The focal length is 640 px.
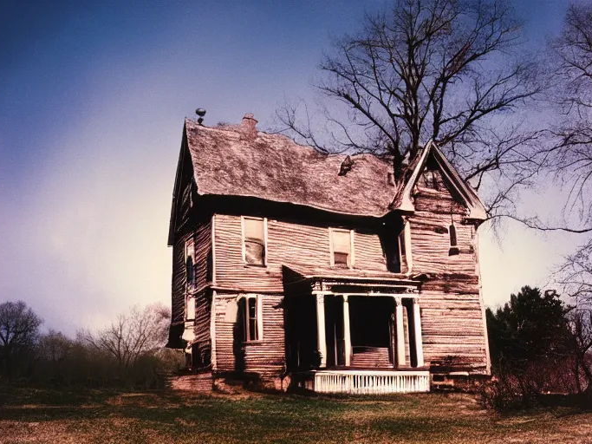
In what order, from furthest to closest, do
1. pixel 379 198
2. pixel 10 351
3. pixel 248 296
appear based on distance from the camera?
pixel 10 351, pixel 379 198, pixel 248 296

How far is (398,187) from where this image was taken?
2982 centimetres

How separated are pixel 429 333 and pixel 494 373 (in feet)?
10.2

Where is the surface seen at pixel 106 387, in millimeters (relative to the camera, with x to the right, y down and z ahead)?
(-9042, 7865, 30259)

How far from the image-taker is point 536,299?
34.2m

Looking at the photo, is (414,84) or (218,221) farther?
(414,84)

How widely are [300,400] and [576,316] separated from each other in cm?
849

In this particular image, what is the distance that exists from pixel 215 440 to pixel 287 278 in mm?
13150

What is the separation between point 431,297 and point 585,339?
29.0ft

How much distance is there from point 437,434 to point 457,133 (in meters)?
23.6

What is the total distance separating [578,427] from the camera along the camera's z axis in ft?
44.6

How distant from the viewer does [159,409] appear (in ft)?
55.5

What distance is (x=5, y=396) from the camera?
20853mm

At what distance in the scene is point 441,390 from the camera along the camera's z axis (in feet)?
81.0

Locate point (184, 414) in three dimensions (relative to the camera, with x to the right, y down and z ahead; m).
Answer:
(-2.80, 4.82, 15.89)

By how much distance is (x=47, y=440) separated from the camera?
485 inches

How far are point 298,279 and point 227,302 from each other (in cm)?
285

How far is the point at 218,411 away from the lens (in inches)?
653

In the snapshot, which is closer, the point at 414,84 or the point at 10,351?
the point at 414,84

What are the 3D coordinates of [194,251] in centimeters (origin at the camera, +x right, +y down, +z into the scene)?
(-434, 128, 2718)

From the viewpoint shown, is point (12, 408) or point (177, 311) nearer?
point (12, 408)

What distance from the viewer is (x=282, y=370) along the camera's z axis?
968 inches

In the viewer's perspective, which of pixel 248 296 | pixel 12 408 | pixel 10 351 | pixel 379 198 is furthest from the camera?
pixel 10 351
